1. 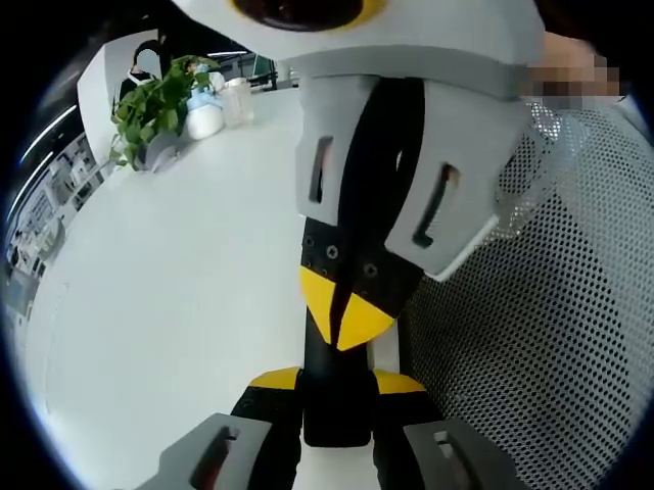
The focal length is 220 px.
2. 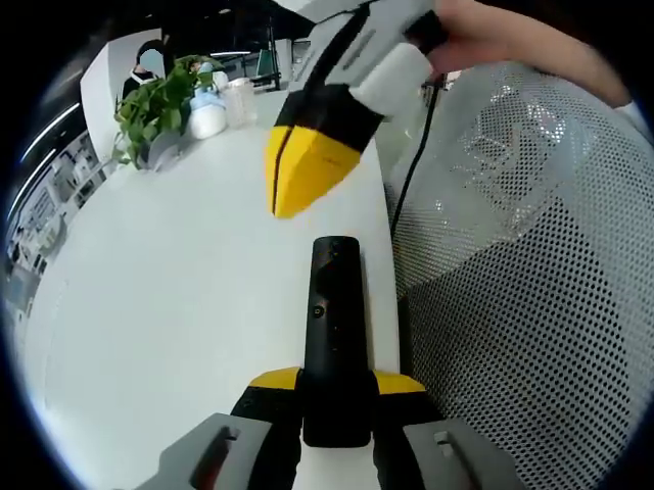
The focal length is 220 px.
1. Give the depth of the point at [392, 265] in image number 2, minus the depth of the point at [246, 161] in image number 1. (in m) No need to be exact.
-0.16 m
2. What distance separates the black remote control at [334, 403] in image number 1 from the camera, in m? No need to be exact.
0.09 m
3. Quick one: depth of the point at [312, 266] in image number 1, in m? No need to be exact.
0.11 m
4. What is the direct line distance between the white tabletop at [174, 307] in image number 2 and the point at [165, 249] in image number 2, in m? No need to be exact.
0.08 m
